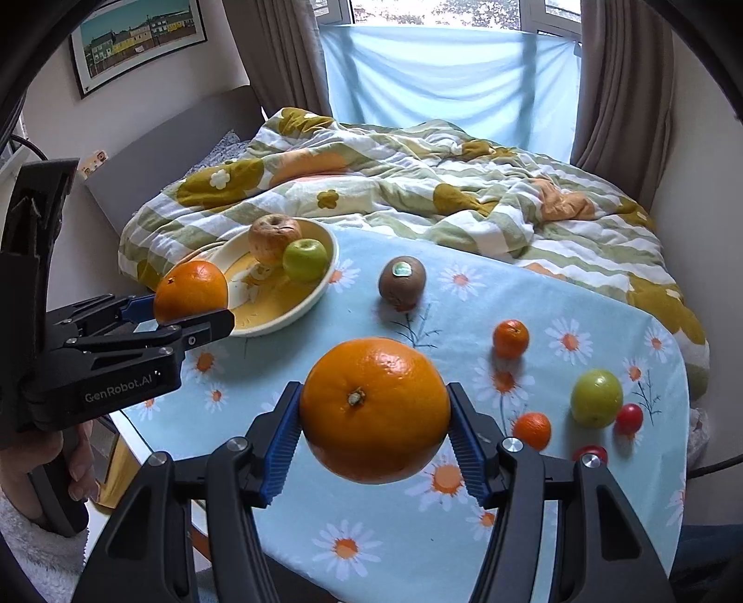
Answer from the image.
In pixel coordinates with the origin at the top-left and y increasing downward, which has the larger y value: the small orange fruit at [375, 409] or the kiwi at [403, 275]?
the small orange fruit
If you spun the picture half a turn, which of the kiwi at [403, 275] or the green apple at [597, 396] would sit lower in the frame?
the kiwi
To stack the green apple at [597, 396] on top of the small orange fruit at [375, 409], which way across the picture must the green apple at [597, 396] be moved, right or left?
left
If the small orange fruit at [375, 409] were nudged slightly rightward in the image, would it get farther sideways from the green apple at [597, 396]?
no
